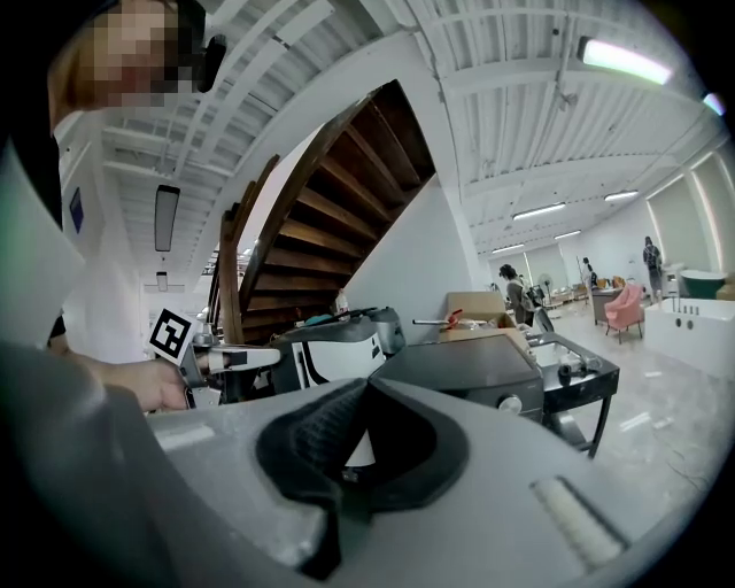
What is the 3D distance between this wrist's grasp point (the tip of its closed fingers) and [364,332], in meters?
0.893

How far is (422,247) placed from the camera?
1935 millimetres

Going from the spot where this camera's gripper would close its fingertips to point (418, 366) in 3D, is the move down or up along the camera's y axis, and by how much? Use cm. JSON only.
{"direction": "down", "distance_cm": 25.3}

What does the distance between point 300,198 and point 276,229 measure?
0.920 ft

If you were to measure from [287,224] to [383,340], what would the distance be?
127.0 centimetres

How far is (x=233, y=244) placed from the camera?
1410 millimetres

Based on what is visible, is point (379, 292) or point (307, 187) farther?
point (379, 292)

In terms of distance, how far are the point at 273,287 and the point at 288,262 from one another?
0.972 ft

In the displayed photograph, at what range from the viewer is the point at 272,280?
5.027 ft

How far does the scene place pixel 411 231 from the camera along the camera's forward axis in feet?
6.484

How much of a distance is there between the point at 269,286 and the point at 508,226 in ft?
15.701

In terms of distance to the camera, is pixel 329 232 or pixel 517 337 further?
pixel 329 232

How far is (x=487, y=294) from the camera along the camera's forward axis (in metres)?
1.584

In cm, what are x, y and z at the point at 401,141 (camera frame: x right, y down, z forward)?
(33.3, -146.1, 133.8)

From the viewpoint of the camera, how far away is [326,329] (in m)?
0.933

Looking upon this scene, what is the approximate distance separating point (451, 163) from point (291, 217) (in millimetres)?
1701

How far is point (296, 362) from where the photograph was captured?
900 millimetres

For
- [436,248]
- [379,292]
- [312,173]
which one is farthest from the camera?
[379,292]

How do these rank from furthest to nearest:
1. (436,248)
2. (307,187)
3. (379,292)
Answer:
1. (379,292)
2. (436,248)
3. (307,187)

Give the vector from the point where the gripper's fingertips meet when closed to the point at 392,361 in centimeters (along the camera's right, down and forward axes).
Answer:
(13.2, 28.4, 71.4)

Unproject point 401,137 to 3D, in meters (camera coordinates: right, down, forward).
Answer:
(0.324, -1.465, 1.282)

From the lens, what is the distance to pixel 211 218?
1.493 metres

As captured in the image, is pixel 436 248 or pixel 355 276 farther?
pixel 355 276

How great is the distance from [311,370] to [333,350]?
0.584 ft

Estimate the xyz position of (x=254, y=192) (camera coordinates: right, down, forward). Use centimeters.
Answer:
(-93.3, -83.9, 116.9)

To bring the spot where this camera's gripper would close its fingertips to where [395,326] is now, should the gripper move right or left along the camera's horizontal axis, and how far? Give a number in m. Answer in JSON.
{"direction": "right", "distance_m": 0.291}

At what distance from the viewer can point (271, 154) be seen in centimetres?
101.5
